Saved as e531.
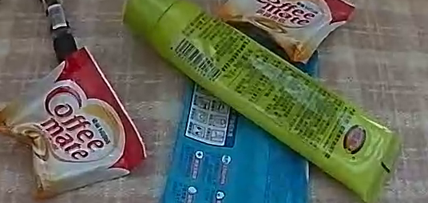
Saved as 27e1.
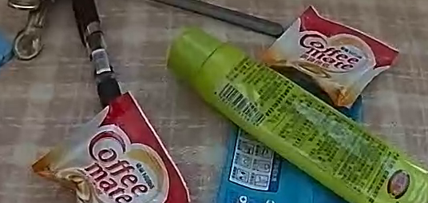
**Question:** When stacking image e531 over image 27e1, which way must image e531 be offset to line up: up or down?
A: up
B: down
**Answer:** B

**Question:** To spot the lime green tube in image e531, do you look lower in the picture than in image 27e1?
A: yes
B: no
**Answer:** B

